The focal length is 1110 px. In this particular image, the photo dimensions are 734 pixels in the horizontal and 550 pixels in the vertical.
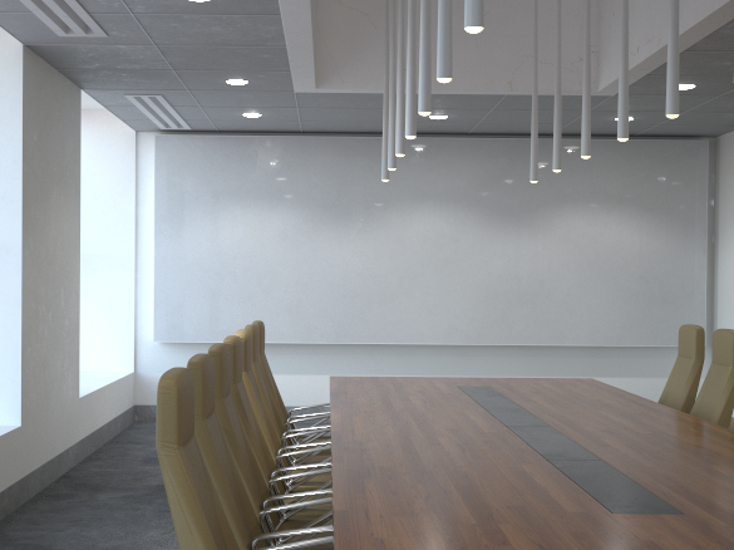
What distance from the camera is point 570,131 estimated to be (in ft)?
43.1

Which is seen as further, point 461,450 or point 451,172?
point 451,172

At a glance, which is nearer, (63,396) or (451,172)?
(63,396)

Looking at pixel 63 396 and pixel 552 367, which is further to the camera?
pixel 552 367

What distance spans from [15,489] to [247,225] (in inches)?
221

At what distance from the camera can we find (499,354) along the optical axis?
13.5 meters

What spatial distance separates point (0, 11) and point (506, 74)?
4750 mm

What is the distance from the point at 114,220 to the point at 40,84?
4517 mm

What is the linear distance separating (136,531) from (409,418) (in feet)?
7.15

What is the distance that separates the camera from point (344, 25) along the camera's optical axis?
33.7 feet

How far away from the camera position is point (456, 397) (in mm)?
8059

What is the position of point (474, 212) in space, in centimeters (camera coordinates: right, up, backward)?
(128, 74, -1332)

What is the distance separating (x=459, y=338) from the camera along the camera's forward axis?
13.3m

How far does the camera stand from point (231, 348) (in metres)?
6.24

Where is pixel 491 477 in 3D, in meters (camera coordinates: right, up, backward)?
(0.53, -0.87, -4.78)

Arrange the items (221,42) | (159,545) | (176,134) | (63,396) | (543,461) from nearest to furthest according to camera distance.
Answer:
(543,461) < (159,545) < (221,42) < (63,396) < (176,134)

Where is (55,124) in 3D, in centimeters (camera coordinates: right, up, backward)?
(-265, 127, -942)

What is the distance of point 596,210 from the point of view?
13381 mm

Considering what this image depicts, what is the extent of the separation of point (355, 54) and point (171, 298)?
170 inches

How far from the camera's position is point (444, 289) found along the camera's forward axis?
1331 centimetres

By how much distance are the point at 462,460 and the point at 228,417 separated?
116 cm

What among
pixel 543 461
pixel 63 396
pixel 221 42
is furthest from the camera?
pixel 63 396

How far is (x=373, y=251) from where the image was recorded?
43.6ft
